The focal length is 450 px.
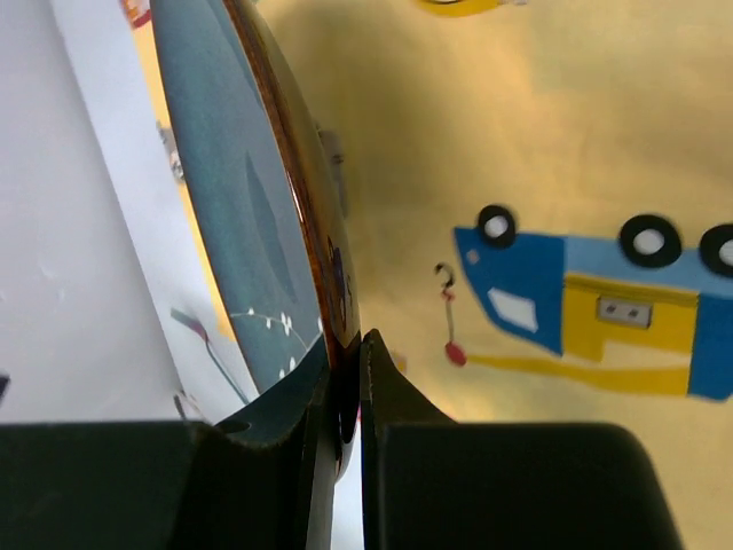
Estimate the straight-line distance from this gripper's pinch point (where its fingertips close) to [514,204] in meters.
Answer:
0.08

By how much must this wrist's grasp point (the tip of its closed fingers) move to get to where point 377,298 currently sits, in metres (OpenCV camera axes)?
(0.010, -0.008, 0.116)

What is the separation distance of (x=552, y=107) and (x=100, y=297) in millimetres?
723

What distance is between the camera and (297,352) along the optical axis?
9.15 inches

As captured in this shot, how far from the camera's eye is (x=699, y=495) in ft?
0.53

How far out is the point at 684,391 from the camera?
15.1 cm

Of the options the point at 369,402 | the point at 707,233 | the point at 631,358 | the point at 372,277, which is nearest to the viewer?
the point at 369,402

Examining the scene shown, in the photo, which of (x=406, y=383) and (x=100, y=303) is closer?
(x=406, y=383)

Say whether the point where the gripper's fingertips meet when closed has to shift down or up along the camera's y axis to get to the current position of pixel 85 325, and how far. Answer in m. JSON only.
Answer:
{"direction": "down", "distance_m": 0.053}

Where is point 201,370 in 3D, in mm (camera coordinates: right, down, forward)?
(-250, 137, 672)

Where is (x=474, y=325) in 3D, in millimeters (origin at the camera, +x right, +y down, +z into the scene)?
(50, 22, 214)

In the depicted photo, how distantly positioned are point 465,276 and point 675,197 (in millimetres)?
91

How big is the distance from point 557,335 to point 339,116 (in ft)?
0.48

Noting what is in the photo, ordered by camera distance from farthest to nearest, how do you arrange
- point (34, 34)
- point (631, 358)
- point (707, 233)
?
point (34, 34)
point (631, 358)
point (707, 233)

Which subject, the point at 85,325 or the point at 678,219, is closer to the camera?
the point at 678,219

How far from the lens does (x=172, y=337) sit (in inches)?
28.87

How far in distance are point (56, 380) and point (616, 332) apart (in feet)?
2.54

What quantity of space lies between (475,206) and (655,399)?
0.10m

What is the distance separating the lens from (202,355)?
63.6 centimetres

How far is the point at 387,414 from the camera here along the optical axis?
0.08m

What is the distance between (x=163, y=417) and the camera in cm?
80.6

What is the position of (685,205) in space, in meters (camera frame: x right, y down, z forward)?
(0.093, -0.021, 0.131)

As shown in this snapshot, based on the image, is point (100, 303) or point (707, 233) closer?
point (707, 233)

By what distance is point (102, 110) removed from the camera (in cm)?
56.8

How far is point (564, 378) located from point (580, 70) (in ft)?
0.38

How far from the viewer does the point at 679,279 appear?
0.14 m

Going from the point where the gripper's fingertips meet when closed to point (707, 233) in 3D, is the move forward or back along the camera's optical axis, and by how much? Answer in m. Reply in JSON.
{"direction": "back", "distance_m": 0.019}
